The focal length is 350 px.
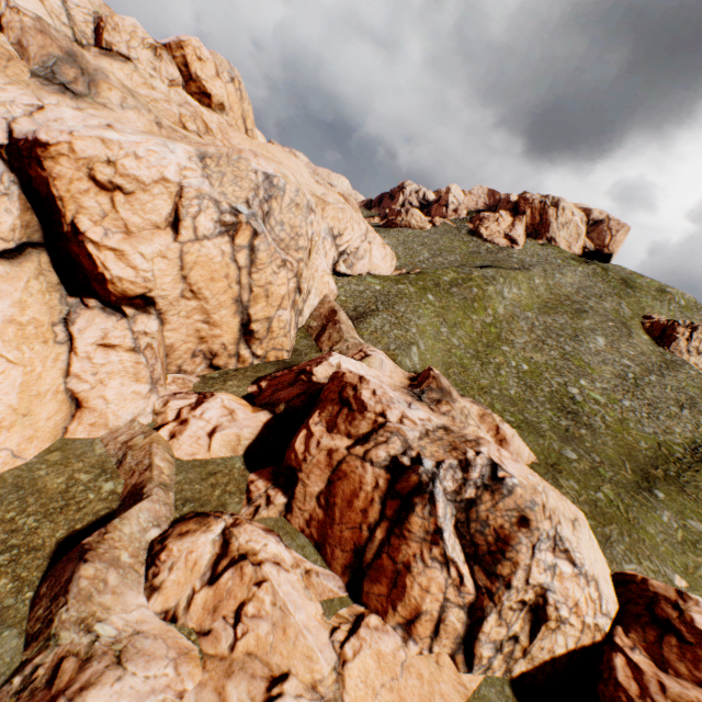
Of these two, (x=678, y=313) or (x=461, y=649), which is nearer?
(x=461, y=649)

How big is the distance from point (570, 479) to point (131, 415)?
1229 inches

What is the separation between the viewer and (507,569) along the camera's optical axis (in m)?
14.6

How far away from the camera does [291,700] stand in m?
11.2

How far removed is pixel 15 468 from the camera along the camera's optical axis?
16.1 m

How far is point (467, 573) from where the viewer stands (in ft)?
47.8

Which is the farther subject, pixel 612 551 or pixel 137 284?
pixel 612 551

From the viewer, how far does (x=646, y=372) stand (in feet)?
159

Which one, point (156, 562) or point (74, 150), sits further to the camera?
point (74, 150)

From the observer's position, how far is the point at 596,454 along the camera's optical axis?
102ft

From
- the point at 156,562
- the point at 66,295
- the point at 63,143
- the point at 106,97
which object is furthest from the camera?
the point at 106,97

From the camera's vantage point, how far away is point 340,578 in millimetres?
15750

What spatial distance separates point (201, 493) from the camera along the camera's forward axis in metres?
17.7

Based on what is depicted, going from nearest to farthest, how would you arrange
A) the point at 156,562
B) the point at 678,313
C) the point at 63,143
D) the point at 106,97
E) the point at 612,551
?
the point at 156,562 → the point at 63,143 → the point at 612,551 → the point at 106,97 → the point at 678,313

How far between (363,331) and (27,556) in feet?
94.0

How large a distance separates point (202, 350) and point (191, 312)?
334 cm

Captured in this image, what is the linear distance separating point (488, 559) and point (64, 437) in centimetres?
2165

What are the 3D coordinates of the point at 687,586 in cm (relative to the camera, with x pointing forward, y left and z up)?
(2130, -2040, -1428)

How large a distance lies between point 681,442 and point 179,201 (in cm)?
4967

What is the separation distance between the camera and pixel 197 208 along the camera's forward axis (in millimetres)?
21547

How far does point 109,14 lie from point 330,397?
45249mm

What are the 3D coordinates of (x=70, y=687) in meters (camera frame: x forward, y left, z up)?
(9.83, 7.85, -9.41)

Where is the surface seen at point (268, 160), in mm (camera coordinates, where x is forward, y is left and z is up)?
(28219, 6658, 15300)
